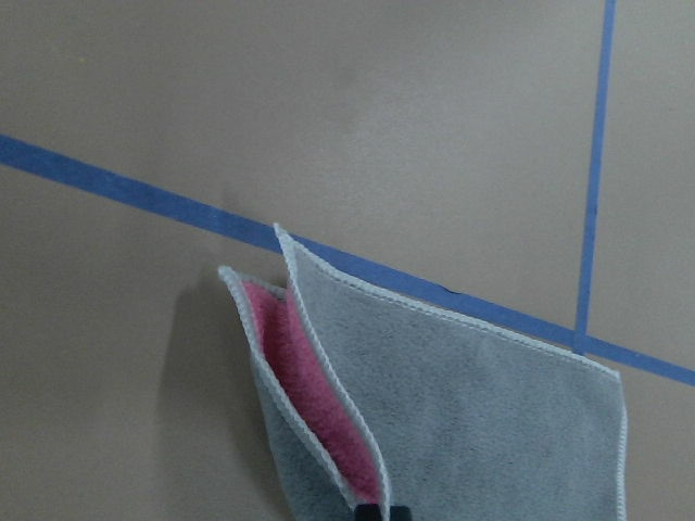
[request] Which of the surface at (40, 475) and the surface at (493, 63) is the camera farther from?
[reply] the surface at (493, 63)
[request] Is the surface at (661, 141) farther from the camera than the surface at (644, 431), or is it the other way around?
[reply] the surface at (661, 141)
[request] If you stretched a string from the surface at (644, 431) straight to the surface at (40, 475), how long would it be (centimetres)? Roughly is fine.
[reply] approx. 33 cm
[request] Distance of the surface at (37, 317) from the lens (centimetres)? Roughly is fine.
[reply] approx. 18 cm
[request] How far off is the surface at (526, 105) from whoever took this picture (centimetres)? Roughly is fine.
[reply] approx. 31 cm
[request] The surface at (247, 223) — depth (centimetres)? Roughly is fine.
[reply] approx. 22 cm
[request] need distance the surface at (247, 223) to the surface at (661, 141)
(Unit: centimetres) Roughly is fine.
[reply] approx. 32 cm
